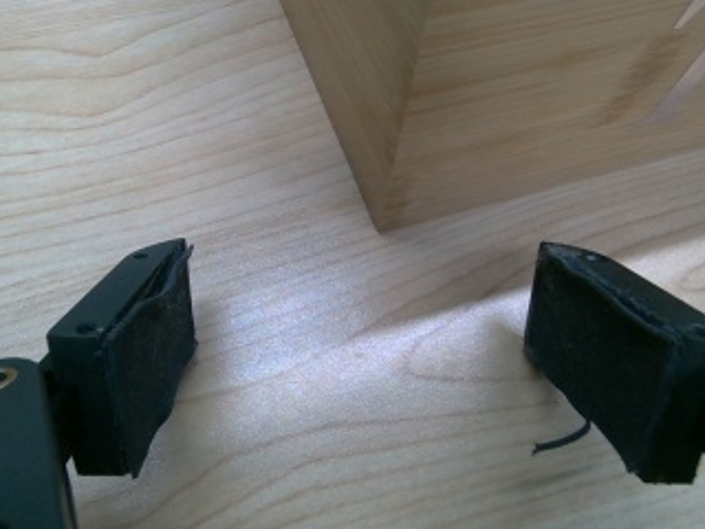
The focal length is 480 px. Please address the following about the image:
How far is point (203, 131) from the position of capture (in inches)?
5.02

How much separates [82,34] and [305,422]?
136mm

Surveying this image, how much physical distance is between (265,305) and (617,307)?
0.068 m

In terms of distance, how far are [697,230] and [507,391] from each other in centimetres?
6.6

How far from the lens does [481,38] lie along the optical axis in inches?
2.86

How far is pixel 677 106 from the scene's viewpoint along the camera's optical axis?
110 millimetres

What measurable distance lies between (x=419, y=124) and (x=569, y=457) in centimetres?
7.1

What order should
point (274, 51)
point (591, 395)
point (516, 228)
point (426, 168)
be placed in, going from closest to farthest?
point (591, 395) < point (426, 168) < point (516, 228) < point (274, 51)

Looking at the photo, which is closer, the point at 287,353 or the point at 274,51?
the point at 287,353

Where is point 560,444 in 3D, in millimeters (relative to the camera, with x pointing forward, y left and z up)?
(98, -41, -36)

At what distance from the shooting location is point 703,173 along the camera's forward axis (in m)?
0.131

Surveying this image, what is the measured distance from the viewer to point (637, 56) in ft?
0.294

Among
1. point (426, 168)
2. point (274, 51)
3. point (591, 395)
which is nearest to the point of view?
point (591, 395)

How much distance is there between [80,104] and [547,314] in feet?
0.429

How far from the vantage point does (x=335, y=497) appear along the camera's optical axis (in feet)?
0.298

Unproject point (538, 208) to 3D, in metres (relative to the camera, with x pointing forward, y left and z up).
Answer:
(0.123, -0.046, 0.014)

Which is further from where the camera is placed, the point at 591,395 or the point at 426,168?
the point at 426,168

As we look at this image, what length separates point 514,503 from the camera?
93 mm

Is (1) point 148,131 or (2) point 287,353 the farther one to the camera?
(1) point 148,131

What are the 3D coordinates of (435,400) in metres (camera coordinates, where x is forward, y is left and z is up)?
(0.100, -0.017, -0.028)

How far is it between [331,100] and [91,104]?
0.225 feet

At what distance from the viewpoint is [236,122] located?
0.130 meters

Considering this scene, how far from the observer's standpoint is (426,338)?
0.106 meters
